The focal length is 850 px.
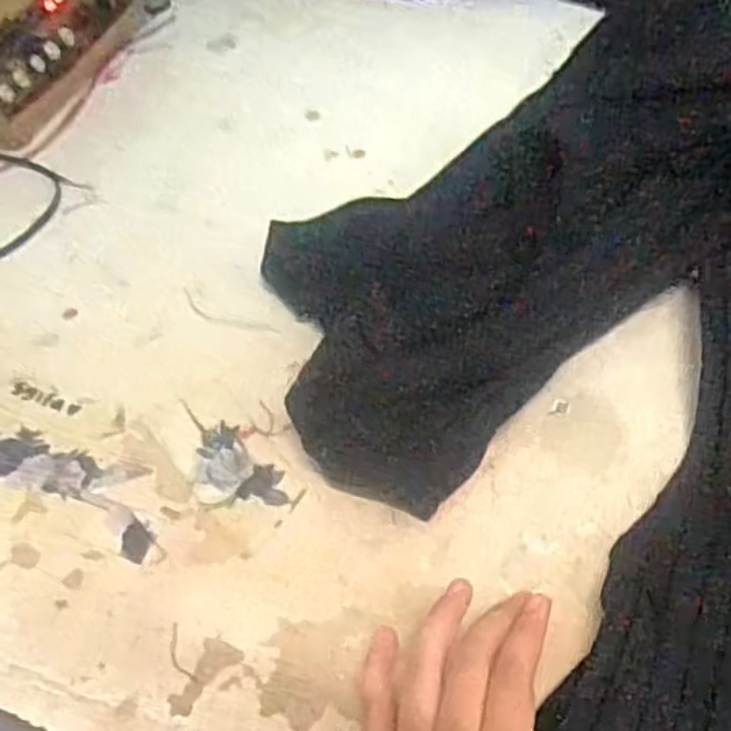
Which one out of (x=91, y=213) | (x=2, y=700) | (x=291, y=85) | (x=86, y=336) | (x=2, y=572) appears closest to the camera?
(x=2, y=700)

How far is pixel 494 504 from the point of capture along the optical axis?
389 millimetres

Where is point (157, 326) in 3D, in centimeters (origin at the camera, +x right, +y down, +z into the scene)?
(-11.8, -1.9, 50.0)

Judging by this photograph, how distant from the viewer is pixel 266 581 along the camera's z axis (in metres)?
0.38

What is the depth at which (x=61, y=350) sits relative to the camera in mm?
492

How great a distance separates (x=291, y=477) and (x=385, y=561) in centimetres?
6.8

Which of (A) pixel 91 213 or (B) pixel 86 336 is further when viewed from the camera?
(A) pixel 91 213

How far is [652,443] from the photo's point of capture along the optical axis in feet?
1.30

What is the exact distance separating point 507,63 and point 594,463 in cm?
33.0

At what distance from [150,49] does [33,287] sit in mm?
250

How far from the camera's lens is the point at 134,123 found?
63.8cm

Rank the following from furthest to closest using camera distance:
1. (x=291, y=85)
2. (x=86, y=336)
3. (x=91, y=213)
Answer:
(x=291, y=85) > (x=91, y=213) > (x=86, y=336)

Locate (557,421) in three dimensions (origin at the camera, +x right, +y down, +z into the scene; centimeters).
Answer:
(9.5, 2.9, 41.3)

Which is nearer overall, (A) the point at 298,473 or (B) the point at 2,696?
(B) the point at 2,696

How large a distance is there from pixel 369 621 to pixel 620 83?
0.36 meters

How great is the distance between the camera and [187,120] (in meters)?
0.63

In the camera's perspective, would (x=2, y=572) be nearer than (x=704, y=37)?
Yes

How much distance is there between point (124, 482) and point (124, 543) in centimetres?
3.6

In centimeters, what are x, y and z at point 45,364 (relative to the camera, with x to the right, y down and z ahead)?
(-17.6, 0.2, 48.6)

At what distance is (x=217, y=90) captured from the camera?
64.9 cm

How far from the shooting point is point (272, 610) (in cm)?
36.6

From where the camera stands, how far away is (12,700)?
1.156 feet

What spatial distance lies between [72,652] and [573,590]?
22.2cm
